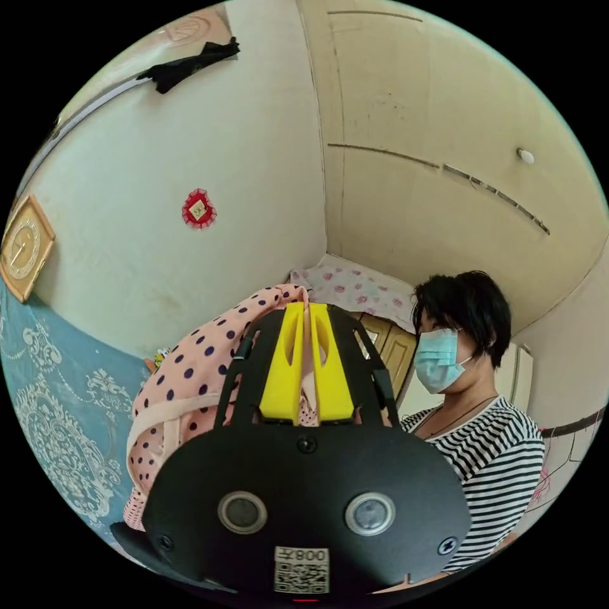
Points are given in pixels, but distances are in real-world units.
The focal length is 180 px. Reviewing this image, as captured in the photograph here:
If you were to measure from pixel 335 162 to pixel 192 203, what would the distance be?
1.77 metres

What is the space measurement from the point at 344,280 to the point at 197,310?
199.1 centimetres

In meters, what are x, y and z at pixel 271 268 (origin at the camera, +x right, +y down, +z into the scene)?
(-0.448, -0.552, 2.262)

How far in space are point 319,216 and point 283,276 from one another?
1.12 meters

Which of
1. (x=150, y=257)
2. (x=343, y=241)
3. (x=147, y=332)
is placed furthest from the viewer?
(x=343, y=241)

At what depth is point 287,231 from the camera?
2.13 m

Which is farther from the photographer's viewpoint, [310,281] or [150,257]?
[310,281]

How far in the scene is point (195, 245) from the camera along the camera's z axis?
3.972 feet

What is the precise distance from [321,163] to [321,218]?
0.90 meters

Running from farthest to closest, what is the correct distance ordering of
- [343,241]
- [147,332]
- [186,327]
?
[343,241] → [186,327] → [147,332]

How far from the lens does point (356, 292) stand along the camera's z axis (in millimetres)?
2450

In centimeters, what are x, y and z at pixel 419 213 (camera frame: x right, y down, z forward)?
(133.5, -114.3, 167.4)

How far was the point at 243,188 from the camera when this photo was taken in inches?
50.44

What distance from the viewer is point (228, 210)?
1301 mm

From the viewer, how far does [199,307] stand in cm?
153.6

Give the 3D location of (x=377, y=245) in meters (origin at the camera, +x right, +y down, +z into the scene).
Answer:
(1.105, -1.012, 2.540)

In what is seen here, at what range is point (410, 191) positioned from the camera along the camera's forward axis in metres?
1.53

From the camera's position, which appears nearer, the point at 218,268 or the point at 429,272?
the point at 218,268

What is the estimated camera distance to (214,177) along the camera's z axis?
3.324ft

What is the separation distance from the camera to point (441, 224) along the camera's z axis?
5.180ft

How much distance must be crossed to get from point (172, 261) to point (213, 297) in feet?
2.00

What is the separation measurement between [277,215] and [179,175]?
1.17m

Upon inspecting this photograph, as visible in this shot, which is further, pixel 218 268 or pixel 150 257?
pixel 218 268
